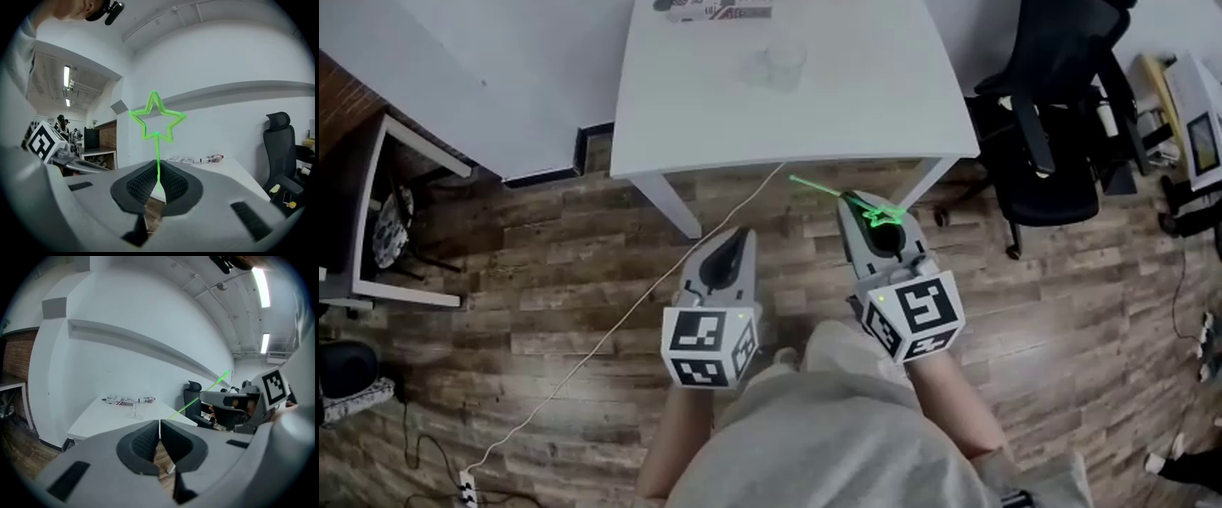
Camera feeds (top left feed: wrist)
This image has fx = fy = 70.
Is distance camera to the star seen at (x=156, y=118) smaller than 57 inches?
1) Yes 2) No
1
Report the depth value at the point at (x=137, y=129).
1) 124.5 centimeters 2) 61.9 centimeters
1
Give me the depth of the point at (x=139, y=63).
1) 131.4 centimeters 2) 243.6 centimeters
1
